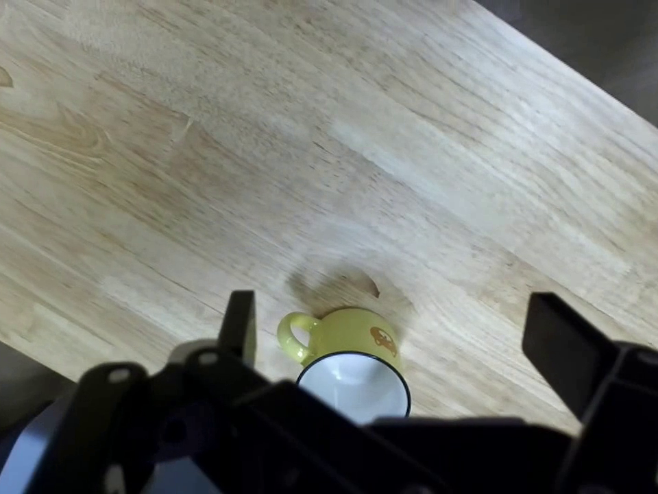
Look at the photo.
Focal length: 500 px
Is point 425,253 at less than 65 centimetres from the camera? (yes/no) Yes.
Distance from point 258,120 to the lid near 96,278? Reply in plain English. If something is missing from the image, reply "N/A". N/A
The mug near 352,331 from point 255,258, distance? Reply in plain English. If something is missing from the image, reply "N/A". The distance separating the mug near 352,331 and point 255,258 is roughly 11.4 centimetres.
